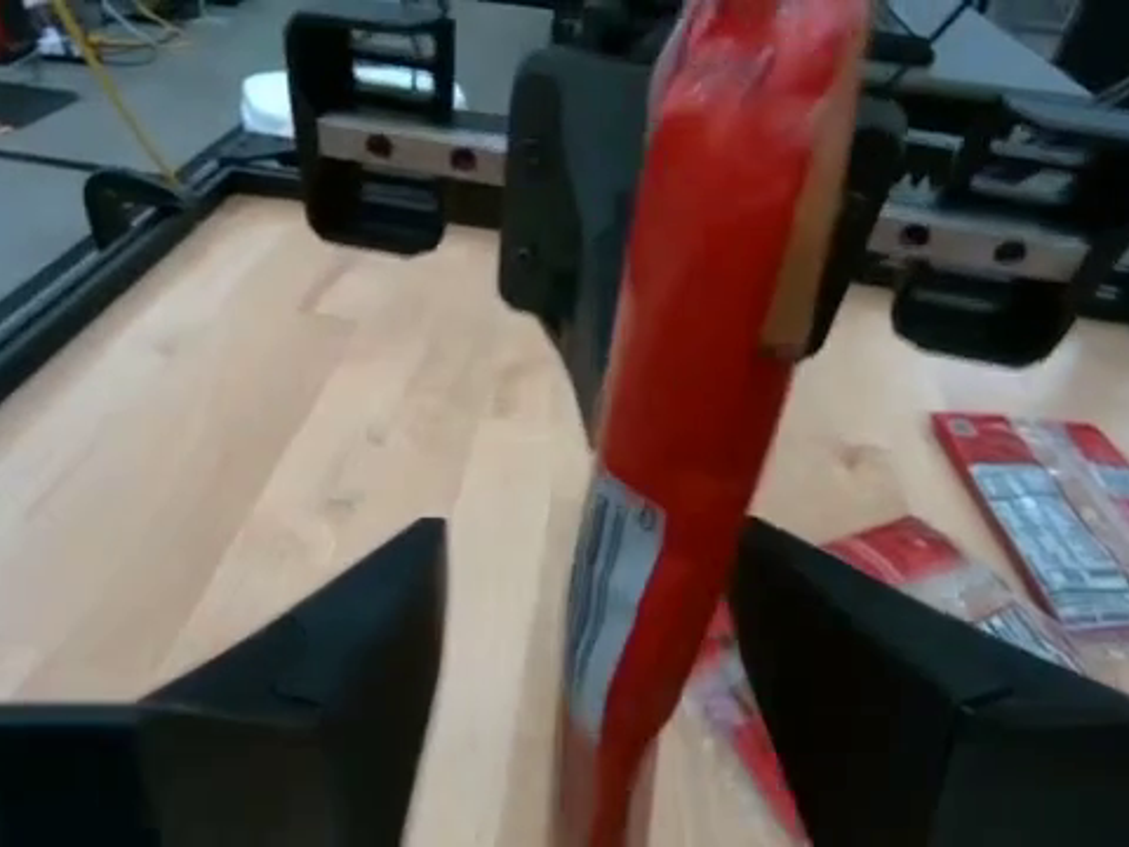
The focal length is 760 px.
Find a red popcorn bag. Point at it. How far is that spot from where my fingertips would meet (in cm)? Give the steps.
Where the fingertips would meet: pixel (589, 564), depth ≈ 11.0 cm
Red popcorn bag: pixel (756, 78), depth ≈ 6.4 cm
Forward = object depth − fingertip depth = 6.4 − 11.0 = -4.6 cm
Right of the fingertips ≈ 1.0 cm
Down from the fingertips ≈ -4.9 cm
Straight-line distance = √(forward² + right² + down²) = √((-4.6)² + 1.0² + (-4.9)²) = 6.8 cm
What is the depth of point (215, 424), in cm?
40.9
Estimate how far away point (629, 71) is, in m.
0.148
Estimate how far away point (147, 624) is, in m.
0.312
